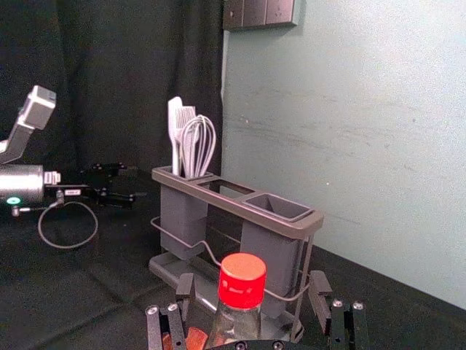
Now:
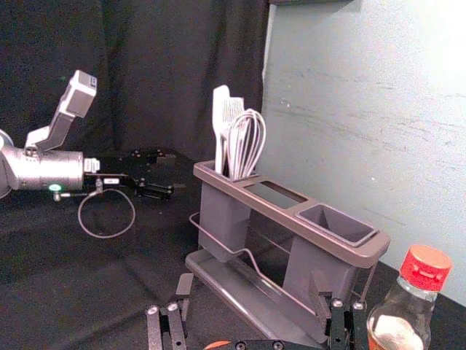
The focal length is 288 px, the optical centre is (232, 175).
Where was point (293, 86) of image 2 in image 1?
[250, 103]
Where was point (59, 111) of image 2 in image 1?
[17, 123]
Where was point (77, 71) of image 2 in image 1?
[36, 87]
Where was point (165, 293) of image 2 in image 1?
[130, 295]
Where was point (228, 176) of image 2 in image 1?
[184, 176]
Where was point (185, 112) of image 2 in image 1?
[148, 131]
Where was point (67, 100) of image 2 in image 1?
[25, 112]
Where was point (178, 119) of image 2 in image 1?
[141, 138]
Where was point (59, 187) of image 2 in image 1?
[18, 200]
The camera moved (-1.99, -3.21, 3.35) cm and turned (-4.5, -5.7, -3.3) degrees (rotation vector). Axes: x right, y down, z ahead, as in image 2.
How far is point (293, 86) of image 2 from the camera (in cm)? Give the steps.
Match in image 1: (250, 103)
Lens distortion: small
With the camera's turn undone = (250, 103) rotated by (4.5, 5.7, 3.3) degrees = (285, 79)
Disparity in x = 285 - 293 = -8 px, too small to triangulate
Estimated depth ≈ 90.3 cm
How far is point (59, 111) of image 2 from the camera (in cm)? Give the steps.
Match in image 1: (17, 123)
Lens distortion: small
With the camera's turn undone = (17, 123) rotated by (4.5, 5.7, 3.3) degrees = (59, 92)
Disparity in y = 92 - 111 = -19 px
Pixels from centre = 92 - 175 = -83 px
Depth = (focal length × move down - pixels from centre × move ahead) / disparity = (288 × (-3.21) - (-83) × 3.35) / (-19) = (-924.48 - (-278.05)) / (-19) = -646.43 / (-19) = 34.0 cm
